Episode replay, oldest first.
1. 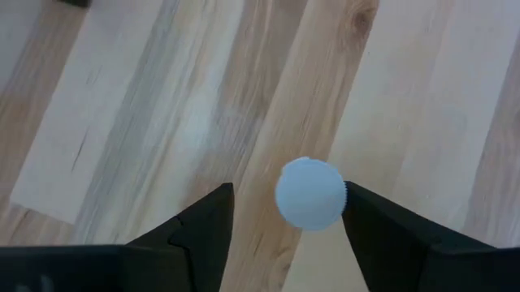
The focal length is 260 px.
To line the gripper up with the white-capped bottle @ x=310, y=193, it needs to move 0.8 centimeters to the right.
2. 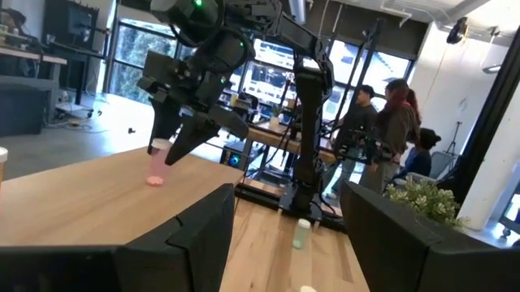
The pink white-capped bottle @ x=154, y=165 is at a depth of 35.3 centimeters.
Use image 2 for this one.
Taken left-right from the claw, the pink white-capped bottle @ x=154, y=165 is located 15.6 centimeters to the left.
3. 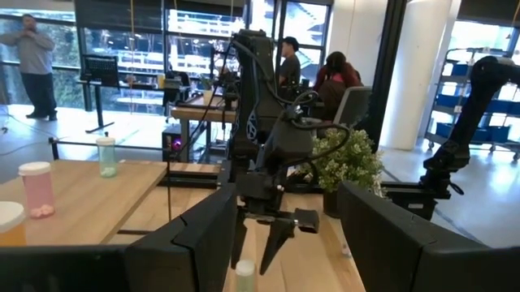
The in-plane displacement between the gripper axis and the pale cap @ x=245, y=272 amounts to 3.5 centimeters to the left and 23.5 centimeters down.
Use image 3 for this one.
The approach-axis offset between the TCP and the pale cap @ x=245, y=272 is 19.2 centimeters.
